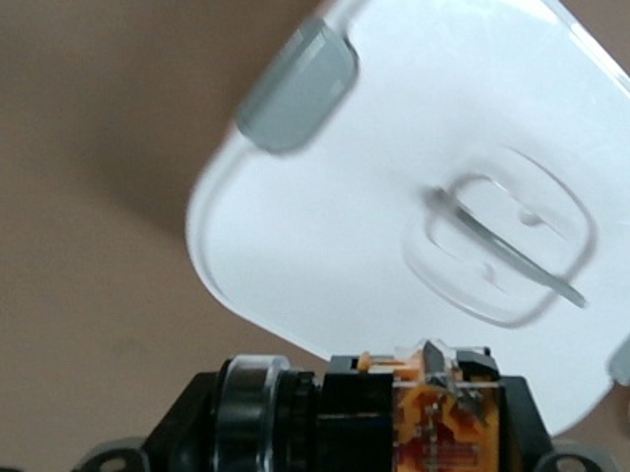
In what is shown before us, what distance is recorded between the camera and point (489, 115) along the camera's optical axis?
0.318 meters

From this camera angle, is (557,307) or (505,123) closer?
(505,123)

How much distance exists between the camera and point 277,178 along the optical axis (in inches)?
12.24

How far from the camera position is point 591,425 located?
0.682m

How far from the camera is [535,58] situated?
12.11 inches

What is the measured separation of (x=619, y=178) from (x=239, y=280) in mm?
231

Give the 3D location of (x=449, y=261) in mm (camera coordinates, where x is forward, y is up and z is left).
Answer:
(356, -15, -79)

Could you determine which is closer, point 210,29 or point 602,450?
point 210,29

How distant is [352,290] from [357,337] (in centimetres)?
3.3

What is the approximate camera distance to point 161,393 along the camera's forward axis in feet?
1.790

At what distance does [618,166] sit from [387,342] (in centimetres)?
17.5

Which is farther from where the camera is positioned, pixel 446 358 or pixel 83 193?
pixel 83 193

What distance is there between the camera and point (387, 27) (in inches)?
11.23

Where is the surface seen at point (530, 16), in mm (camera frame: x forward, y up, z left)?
(296, 112, -110)

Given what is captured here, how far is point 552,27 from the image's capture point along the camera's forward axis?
301mm

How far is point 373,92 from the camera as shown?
11.78 inches

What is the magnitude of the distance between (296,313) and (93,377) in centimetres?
25.0

